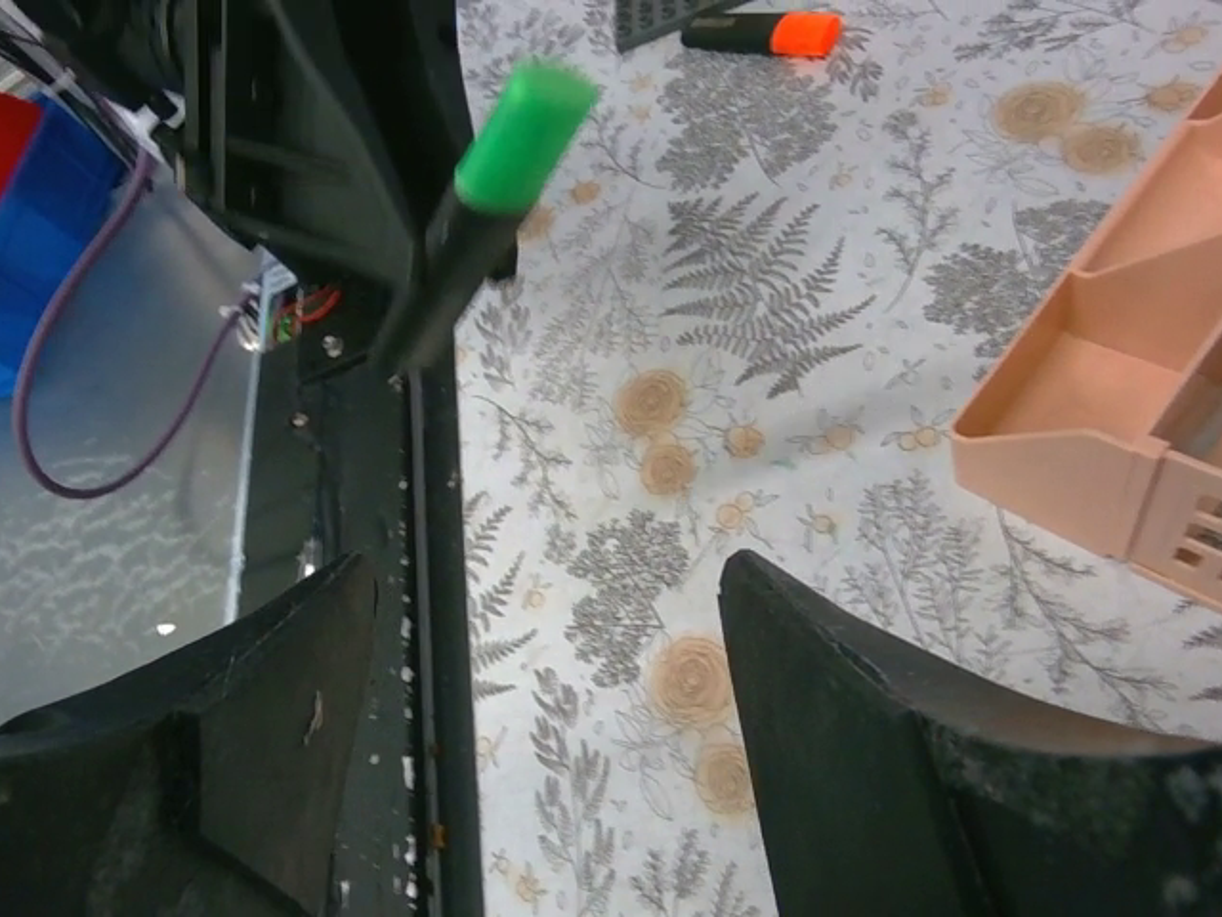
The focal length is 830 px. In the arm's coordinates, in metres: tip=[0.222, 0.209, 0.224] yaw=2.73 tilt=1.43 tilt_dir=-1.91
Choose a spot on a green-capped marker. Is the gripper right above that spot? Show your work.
Green-capped marker: pixel (547, 100)
Going straight down, the gripper lands at: (798, 778)
Error right in the image ≈ 0.007 m (measured in the arm's xy plane; from this camera angle, the point appears left of the landing spot)
Error up in the image ≈ 0.109 m
Image right, in the arm's axes = (cos(yaw), sin(yaw)) = (cos(2.73), sin(2.73)) = (-0.916, 0.400)
Image up, in the arm's axes = (-sin(yaw), cos(yaw)) = (-0.400, -0.916)
Move = error right · image right + error up · image up = 0.007 · (-0.916, 0.400) + 0.109 · (-0.400, -0.916) = (-0.050, -0.097) m
Target = tip + move = (0.222, 0.209) + (-0.050, -0.097) = (0.172, 0.112) m
Length of the move = √((-0.050)² + (-0.097)²) = 0.109 m
Lined up (within 0.02 m)? 0.109 ≥ 0.02, so no
